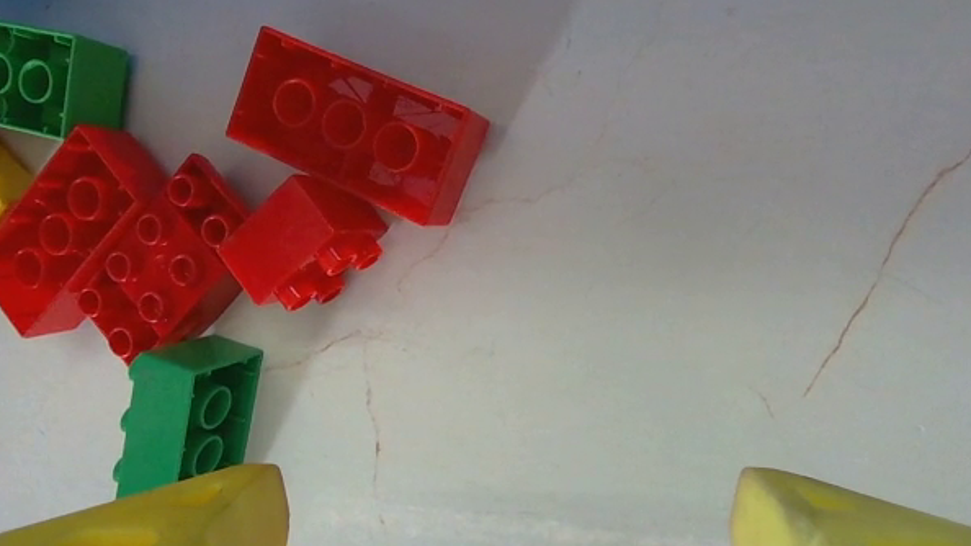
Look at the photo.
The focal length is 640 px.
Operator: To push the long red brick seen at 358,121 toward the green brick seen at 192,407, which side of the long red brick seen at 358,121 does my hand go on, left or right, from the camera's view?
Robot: Right.
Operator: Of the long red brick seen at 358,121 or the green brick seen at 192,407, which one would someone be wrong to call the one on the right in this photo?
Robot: The green brick.
